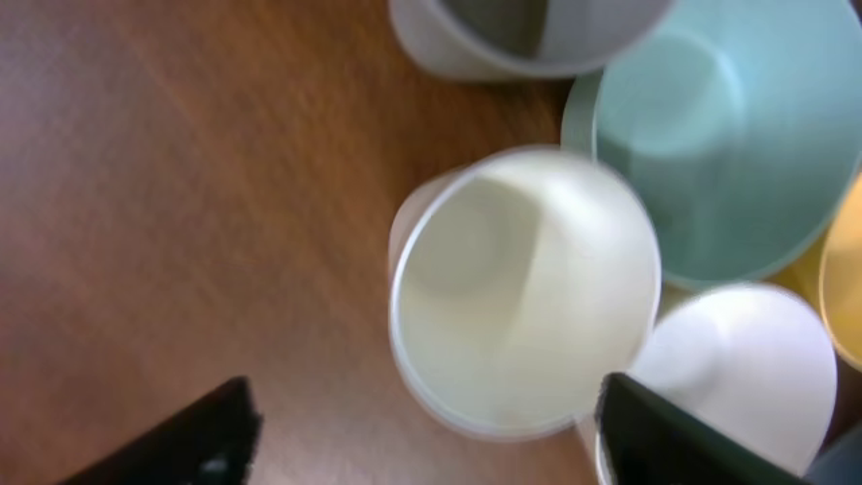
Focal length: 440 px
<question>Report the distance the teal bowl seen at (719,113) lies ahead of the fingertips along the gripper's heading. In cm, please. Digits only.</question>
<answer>14.0</answer>
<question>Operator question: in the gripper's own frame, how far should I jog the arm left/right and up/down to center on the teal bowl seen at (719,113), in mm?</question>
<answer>136 right / 37 up</answer>
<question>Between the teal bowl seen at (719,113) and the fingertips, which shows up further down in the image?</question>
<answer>the fingertips</answer>
